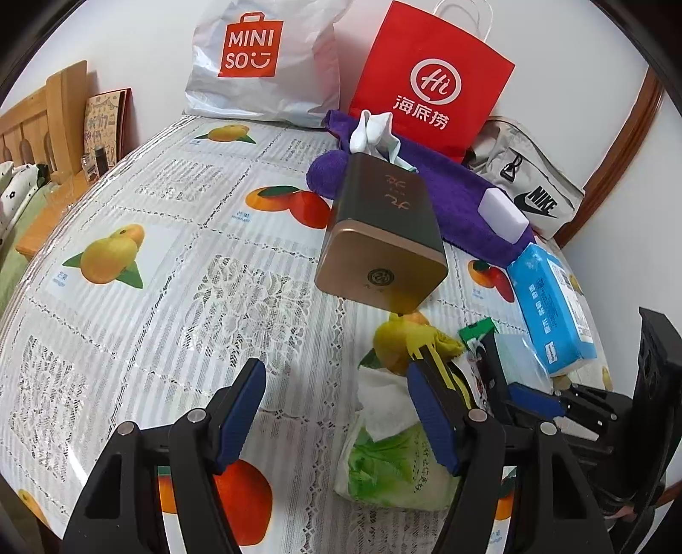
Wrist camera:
Camera-to-Nike bag at (x=529, y=187) range? Give it in cm. Roughly is fine. Use a full sentence. Answer: The scene depth at the Nike bag at (x=529, y=187) is 39 centimetres.
How far back from the lens is the dark tin box at (x=383, y=235)? Give it in cm. Roughly is fine. Use a full sentence. Answer: The distance between the lens and the dark tin box at (x=383, y=235) is 15 centimetres.
Find the distance between the purple towel at (x=451, y=200) and the camera. Give it in cm. Roughly is fine. Use a full sentence. Answer: As far as I can tell, the purple towel at (x=451, y=200) is 36 centimetres from the camera.
What's the depth of the red paper bag at (x=431, y=81) in this frame? Give it in cm. Roughly is fine. Use a full sentence. Answer: The red paper bag at (x=431, y=81) appears at a camera distance of 29 centimetres.
From where this photo was taken, how far away is the spot at (x=263, y=127)? Give it in cm. Roughly is fine. Use a full sentence. Answer: As far as I can tell, the spot at (x=263, y=127) is 32 centimetres from the camera.
What's the 3D distance the Nike bag at (x=529, y=187) to the purple towel at (x=451, y=200)? Give it in cm. Roughly is fine. Use a full sentence. Answer: In the real scene, the Nike bag at (x=529, y=187) and the purple towel at (x=451, y=200) are separated by 23 centimetres, point to point.
